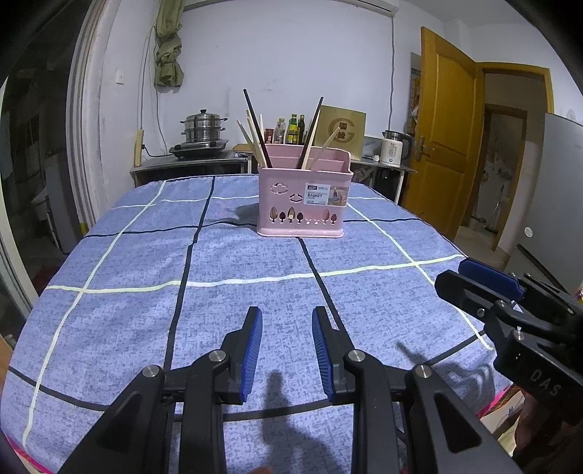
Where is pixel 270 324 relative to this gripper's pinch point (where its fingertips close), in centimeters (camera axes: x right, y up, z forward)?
(-1.8, -3.2, 7.8)

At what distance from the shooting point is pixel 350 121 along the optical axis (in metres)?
1.103

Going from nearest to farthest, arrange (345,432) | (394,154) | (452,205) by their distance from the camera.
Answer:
(345,432) → (394,154) → (452,205)

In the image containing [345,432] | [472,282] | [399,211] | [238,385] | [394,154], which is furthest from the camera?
[394,154]

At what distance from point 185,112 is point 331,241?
5.468 ft

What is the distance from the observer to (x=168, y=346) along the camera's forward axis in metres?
0.169

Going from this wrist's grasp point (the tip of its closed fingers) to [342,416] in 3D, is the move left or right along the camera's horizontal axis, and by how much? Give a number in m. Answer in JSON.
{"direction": "right", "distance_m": 0.040}

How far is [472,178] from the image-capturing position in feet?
4.788

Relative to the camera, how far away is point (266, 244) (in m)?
0.326

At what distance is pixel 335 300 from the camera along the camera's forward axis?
9.52 inches

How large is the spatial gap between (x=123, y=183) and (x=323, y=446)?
1.431 meters

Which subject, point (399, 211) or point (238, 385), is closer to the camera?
point (238, 385)

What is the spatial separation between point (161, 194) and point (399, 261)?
0.566 metres

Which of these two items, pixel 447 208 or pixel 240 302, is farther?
pixel 447 208

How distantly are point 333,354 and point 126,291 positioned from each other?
255 mm

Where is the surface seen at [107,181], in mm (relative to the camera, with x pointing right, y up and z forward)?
(-959, 387, 845)

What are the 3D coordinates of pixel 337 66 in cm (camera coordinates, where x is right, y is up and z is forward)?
(37.2, 144.9, 123.7)

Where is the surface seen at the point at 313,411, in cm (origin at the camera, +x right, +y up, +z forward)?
(1.8, -11.6, 13.7)

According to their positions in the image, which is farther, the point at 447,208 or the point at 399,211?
the point at 447,208

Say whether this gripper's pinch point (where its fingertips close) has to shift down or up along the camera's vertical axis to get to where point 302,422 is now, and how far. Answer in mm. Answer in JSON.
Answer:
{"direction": "down", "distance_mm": 86}

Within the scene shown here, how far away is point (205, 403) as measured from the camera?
0.166 feet

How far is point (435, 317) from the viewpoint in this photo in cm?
22.0

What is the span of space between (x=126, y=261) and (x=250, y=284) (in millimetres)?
194

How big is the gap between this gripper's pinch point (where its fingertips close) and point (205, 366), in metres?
0.071

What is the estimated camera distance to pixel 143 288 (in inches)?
8.89

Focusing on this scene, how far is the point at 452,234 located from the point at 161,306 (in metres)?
2.354

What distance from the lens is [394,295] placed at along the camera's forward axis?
0.826 ft
